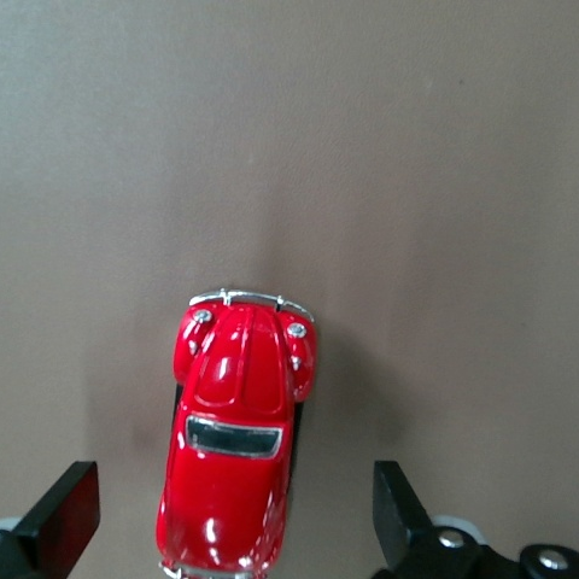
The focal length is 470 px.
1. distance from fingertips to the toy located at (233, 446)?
Measured from the fingertips, the toy located at (233, 446) is 34 millimeters away.
